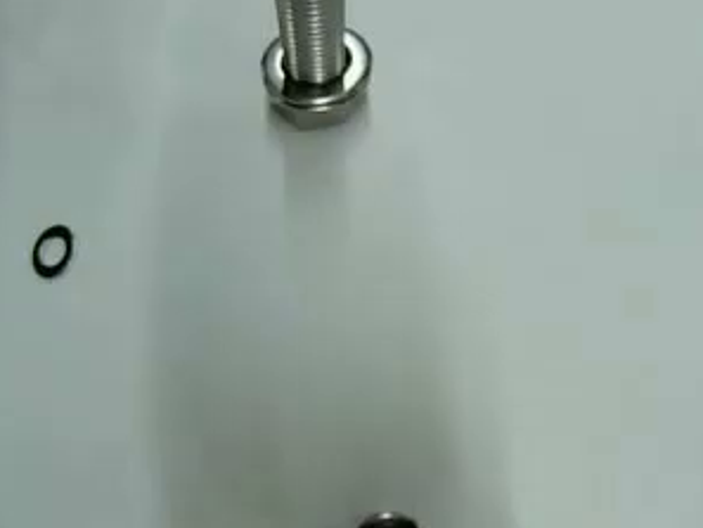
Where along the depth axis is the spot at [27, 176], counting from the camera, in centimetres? 16.5 cm.
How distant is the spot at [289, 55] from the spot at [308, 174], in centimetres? 3.9 cm.
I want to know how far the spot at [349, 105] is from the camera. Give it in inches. 6.6 in.
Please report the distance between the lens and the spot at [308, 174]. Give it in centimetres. 16.2 cm.
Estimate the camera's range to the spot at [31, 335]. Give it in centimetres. 14.5 cm.
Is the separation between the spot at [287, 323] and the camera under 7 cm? No.
